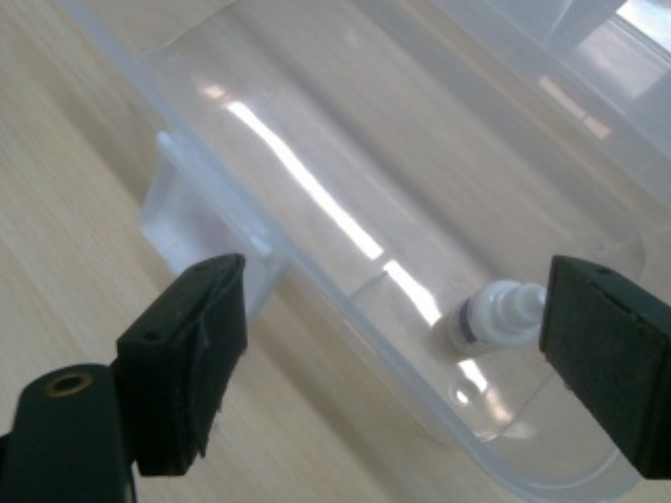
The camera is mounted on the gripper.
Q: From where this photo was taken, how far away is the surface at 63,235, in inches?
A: approx. 10.2 inches
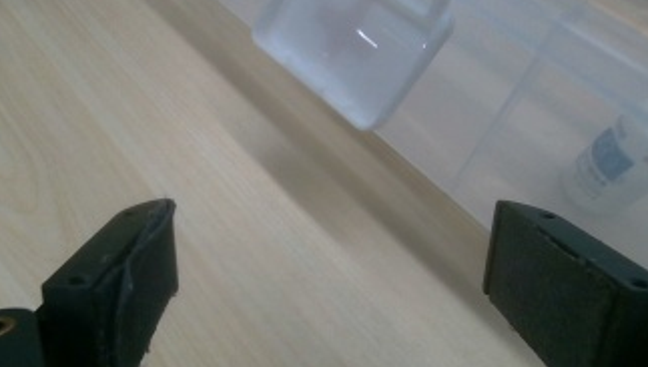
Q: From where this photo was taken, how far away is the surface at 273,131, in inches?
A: approx. 8.7 inches
